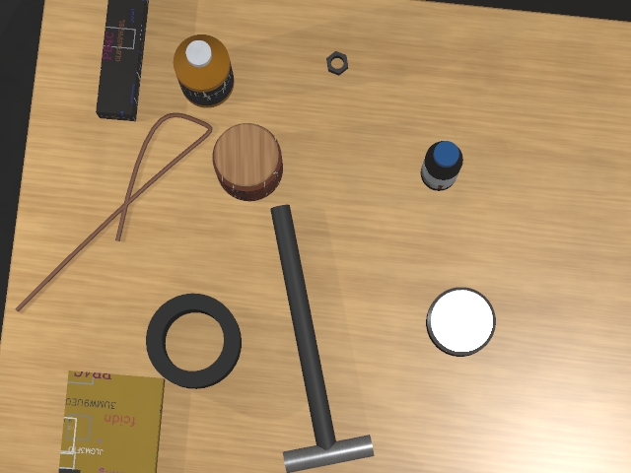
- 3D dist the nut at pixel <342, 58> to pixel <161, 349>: 0.4 m
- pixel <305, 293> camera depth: 2.2 m
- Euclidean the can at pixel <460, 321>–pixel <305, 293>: 0.2 m
